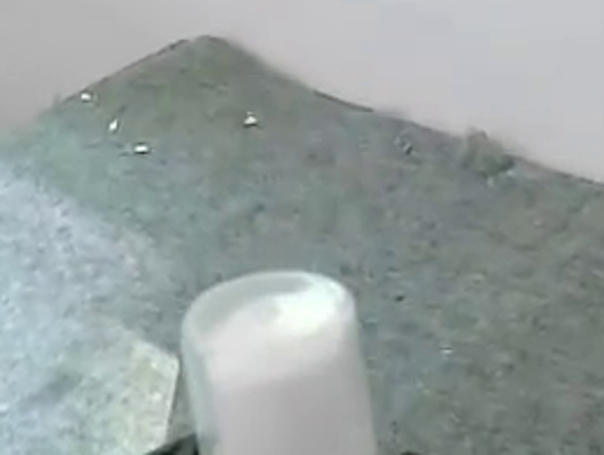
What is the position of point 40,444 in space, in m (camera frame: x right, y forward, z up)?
(-0.099, 0.403, -0.082)

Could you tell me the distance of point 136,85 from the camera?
2.044ft

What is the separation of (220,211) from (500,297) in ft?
0.494

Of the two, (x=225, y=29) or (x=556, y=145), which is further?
(x=225, y=29)

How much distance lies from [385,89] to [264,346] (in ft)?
1.677

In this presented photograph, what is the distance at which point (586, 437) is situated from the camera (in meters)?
0.367

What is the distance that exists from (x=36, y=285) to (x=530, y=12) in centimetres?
27.2

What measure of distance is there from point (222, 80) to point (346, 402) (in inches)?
20.07

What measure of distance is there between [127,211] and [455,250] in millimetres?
167

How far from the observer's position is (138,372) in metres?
0.426

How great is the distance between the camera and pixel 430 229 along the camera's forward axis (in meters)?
0.473

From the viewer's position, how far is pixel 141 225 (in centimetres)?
51.1

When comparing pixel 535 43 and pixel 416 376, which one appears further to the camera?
pixel 535 43

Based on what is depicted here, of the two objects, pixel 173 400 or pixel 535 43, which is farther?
pixel 535 43

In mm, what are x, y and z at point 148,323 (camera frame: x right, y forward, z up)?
(-66, 453, -41)

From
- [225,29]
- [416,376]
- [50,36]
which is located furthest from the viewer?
[50,36]

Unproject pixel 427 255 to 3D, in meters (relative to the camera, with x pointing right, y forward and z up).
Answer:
(0.055, 0.456, -0.012)

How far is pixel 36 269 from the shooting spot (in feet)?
1.612

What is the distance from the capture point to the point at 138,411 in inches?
16.01

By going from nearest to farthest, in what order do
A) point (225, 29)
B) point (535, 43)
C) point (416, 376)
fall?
point (416, 376) → point (535, 43) → point (225, 29)

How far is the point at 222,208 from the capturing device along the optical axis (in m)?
0.511

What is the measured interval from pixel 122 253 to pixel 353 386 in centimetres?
38.9

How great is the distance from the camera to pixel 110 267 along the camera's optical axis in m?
0.487
